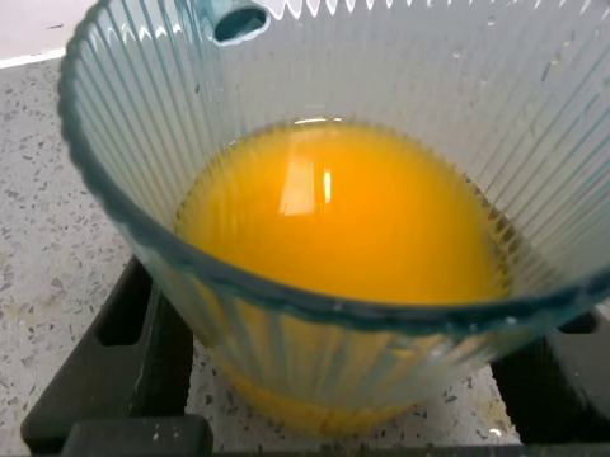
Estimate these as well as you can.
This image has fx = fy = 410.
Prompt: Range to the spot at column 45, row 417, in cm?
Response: 6.1 centimeters

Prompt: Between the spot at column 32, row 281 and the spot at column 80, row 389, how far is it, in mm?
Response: 105 millimeters

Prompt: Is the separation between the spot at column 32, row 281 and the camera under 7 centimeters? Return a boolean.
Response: false

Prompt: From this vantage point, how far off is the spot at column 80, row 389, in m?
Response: 0.066 meters

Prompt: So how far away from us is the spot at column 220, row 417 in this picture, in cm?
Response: 12.8 centimeters

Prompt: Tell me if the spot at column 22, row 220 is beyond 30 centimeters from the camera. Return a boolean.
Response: false

